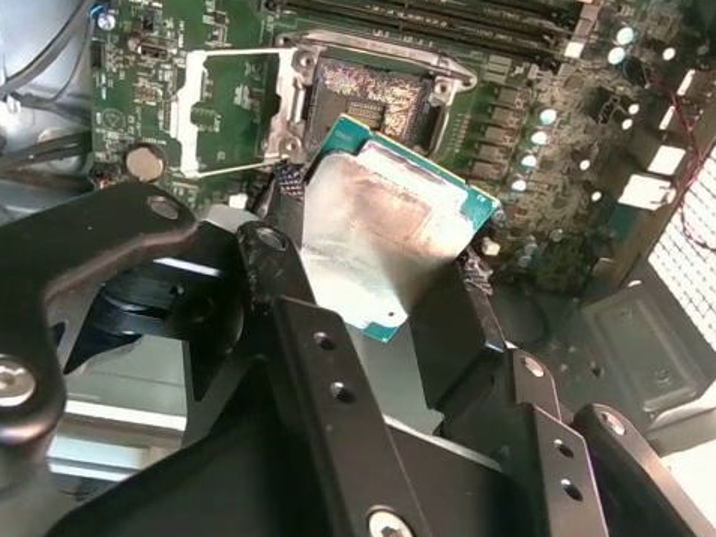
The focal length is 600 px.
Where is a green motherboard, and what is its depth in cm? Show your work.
Position in the image: (485, 41)
Endpoints: (95, 105), (643, 105)
Span in the image = 643 - 95 = 548 px
Real span ≈ 28.2 cm
Distance = focal length * real span / span in the image = 600 * 28.2 / 548 = 30.9 cm
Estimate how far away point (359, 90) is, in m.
0.303
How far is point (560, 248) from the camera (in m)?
0.360
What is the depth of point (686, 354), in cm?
27.3
